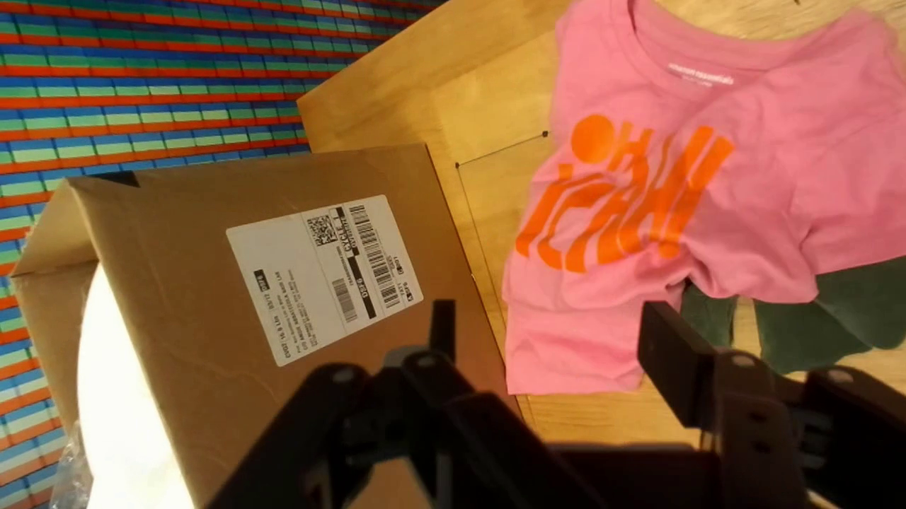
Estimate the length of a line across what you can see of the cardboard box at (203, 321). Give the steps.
True size: about 39.5 cm
Endpoints: (45, 370), (460, 244)
Apparent size = sqrt((460 - 45)^2 + (370 - 244)^2) = 434 px
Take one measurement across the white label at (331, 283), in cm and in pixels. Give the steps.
True size: about 10.0 cm
Endpoints: (304, 212), (351, 333)
Apparent size = sqrt((351 - 304)^2 + (333 - 212)^2) = 130 px
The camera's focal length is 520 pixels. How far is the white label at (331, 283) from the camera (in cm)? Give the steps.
Distance = focal length * true size / apparent size = 520 * 10.0 / 130 = 40.0 cm
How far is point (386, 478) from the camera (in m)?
0.40
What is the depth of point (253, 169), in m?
0.38
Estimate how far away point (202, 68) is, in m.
0.84
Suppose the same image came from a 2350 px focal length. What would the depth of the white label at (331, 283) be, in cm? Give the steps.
Distance = focal length * true size / apparent size = 2350 * 10.0 / 130 = 180.8 cm
